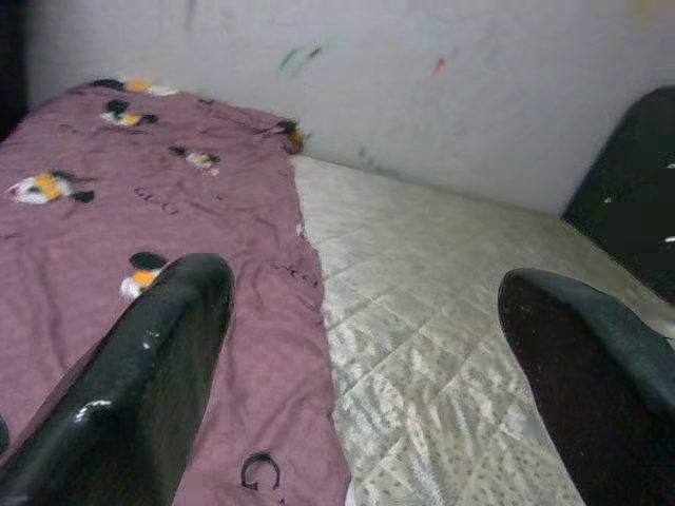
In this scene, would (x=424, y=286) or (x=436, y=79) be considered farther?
(x=436, y=79)

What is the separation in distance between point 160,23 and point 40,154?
0.538m

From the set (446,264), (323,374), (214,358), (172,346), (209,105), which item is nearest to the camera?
(172,346)

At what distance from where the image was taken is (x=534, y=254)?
1285 millimetres

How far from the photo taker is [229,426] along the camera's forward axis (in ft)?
1.558

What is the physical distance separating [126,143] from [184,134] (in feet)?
0.549

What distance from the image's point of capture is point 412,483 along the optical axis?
515mm

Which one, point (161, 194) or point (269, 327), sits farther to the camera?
point (161, 194)

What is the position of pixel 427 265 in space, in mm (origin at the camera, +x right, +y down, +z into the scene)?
(205, 29, 1014)

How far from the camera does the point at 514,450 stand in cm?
60.6

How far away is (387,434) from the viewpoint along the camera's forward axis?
1.853ft

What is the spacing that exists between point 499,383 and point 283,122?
0.964 m

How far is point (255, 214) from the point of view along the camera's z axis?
0.909 meters

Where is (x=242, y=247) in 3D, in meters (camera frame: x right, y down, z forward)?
(-0.181, -0.010, 0.793)

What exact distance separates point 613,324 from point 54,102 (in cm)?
130.7

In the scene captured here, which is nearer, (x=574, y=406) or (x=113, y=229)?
(x=574, y=406)

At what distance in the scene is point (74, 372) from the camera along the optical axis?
6.1cm

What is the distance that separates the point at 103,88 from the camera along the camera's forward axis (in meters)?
1.149

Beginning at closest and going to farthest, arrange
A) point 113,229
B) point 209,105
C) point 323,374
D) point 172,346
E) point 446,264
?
1. point 172,346
2. point 323,374
3. point 113,229
4. point 446,264
5. point 209,105

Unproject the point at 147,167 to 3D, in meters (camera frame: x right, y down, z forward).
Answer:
(-0.418, -0.186, 0.930)

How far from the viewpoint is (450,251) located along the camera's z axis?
3.679ft

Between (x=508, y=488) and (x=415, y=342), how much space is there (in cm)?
26.2

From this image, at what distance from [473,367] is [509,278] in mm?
693
